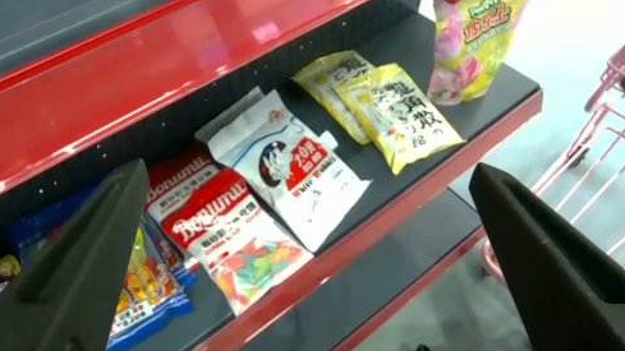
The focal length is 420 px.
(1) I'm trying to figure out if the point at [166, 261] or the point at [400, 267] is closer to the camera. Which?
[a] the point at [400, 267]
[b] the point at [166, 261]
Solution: b
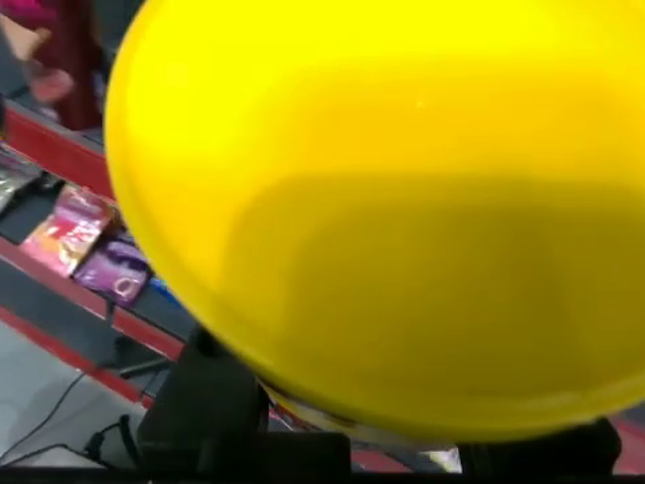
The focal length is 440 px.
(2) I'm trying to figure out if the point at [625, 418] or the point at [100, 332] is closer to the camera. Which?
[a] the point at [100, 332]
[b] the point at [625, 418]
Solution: b
